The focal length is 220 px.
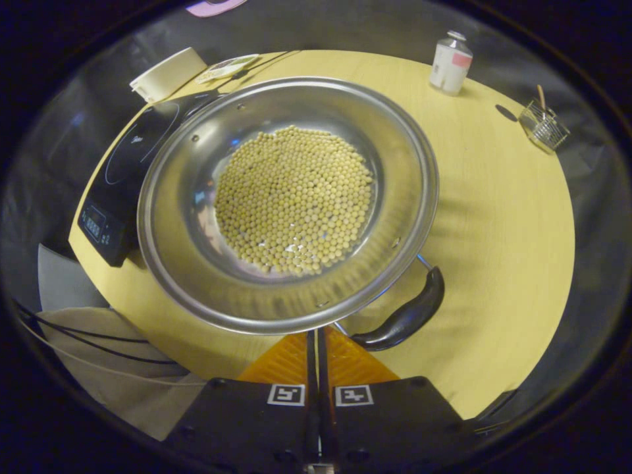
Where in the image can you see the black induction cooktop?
(126,171)

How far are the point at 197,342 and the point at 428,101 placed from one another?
530mm

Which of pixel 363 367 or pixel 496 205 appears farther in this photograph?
pixel 496 205

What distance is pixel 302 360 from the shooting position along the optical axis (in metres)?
0.093

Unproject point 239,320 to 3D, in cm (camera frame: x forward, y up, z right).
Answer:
(13.1, -6.6, -5.4)

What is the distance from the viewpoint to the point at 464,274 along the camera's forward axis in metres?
0.178

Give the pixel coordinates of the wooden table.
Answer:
(501, 217)

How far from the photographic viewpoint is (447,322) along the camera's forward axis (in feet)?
0.552

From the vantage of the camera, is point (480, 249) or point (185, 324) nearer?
point (480, 249)

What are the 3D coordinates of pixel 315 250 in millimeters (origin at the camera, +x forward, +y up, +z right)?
(197, -14, -1)

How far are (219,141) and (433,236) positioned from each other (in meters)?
0.276

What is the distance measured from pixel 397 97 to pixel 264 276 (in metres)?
0.358

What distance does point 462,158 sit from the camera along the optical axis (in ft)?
0.691

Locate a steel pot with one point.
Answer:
[185,217]

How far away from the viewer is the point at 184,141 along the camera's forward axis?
0.189 metres

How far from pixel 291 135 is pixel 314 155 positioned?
0.150ft

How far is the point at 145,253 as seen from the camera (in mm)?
151

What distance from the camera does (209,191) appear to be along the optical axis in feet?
0.743

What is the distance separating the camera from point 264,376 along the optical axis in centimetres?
7.7
